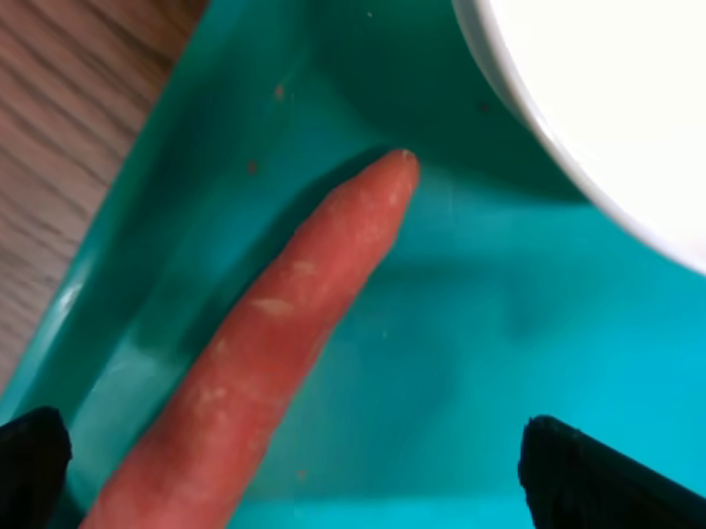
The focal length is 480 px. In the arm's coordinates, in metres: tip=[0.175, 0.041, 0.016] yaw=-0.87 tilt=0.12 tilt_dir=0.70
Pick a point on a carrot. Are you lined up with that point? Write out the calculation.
Carrot: pixel (280, 309)
Spot straight below the gripper: (291, 417)
Error right in the image ≈ -0.003 m
Error up in the image ≈ 0.025 m
Image right, in the arm's axes = (cos(yaw), sin(yaw)) = (cos(-0.87), sin(-0.87)) = (0.645, -0.764)
Image up, in the arm's axes = (-sin(yaw), cos(yaw)) = (0.764, 0.645)
Move = error right * image right + error up * image up = -0.003 * (0.645, -0.764) + 0.025 * (0.764, 0.645) = (0.017, 0.018) m
Goal = tip + move = (0.175, 0.041) + (0.017, 0.018) = (0.192, 0.059) m
Length of the move = sqrt(0.017^2 + 0.018^2) = 0.025 m
Lined up (within 0.02 m)? 0.025 >= 0.02, so no
